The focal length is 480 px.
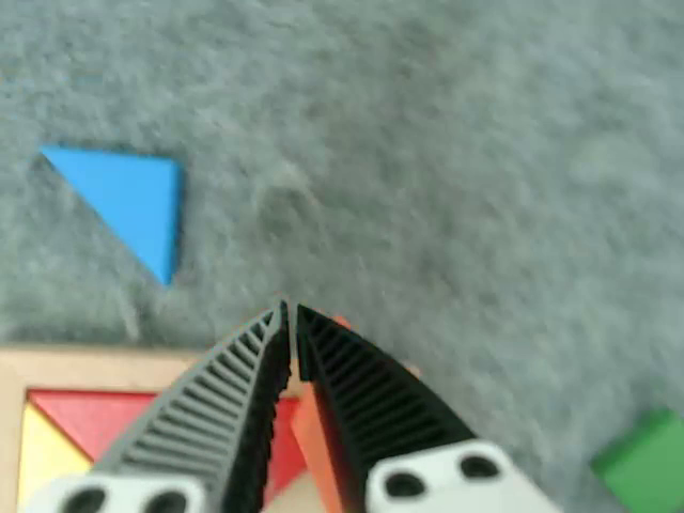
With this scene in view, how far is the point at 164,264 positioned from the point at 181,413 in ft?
0.185

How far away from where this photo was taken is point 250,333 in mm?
113

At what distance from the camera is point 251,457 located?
0.288ft

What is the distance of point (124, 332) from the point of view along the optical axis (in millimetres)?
141

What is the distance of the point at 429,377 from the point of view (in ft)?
0.539

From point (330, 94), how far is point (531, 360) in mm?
115

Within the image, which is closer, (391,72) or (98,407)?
(98,407)

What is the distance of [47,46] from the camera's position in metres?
0.133

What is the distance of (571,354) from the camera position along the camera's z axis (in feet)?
0.579

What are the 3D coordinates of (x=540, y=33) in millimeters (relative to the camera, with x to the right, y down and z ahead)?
(70, -78, 168)

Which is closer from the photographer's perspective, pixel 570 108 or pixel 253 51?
pixel 253 51

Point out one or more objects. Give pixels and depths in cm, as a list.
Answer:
- blue triangle (129, 197): 13.1 cm

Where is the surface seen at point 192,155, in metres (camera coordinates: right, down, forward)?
(-0.043, -0.030, 0.143)

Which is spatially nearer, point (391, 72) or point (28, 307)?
point (28, 307)

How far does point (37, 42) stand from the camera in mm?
132

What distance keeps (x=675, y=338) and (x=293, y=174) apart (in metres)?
0.161

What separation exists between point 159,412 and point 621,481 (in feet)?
0.561

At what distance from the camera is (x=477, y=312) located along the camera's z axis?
0.548ft
